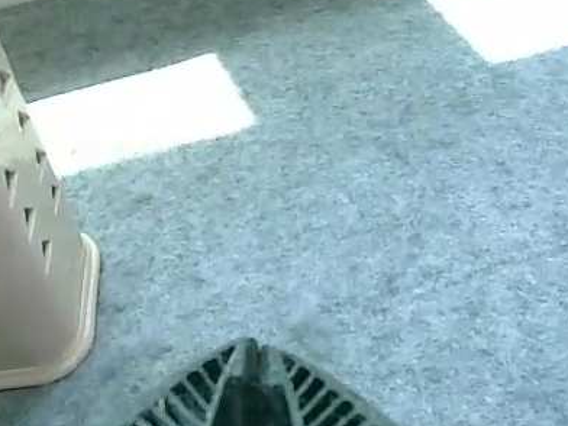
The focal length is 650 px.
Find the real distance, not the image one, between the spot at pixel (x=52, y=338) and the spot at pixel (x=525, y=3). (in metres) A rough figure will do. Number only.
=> 0.33
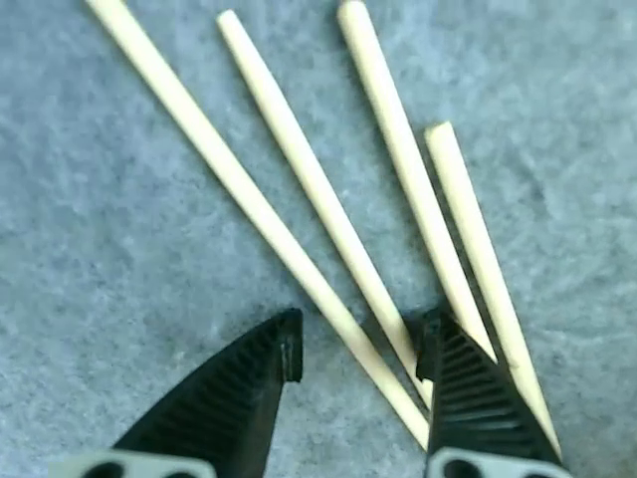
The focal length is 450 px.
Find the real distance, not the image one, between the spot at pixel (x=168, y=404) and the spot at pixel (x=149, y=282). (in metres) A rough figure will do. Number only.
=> 0.04
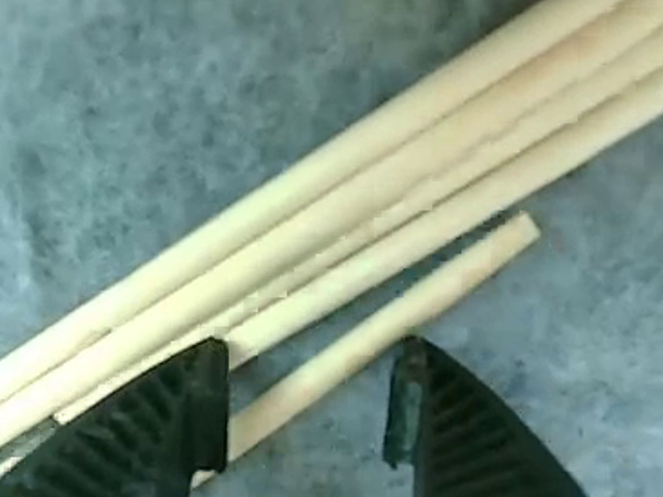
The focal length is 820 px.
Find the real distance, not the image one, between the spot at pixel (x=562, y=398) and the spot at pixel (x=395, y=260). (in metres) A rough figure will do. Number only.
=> 0.04
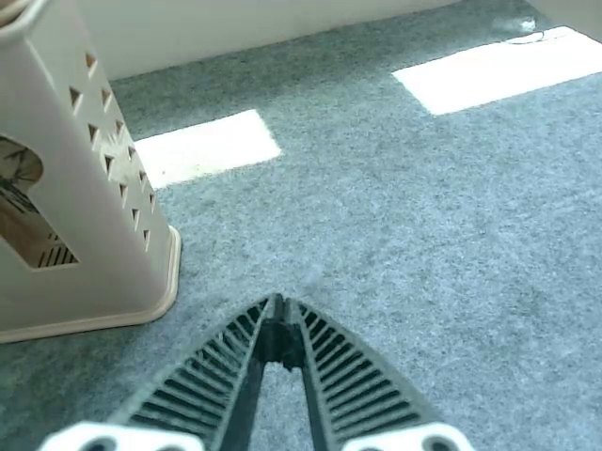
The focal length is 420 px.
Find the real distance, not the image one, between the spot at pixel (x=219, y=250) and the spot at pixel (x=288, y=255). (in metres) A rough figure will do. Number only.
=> 0.04
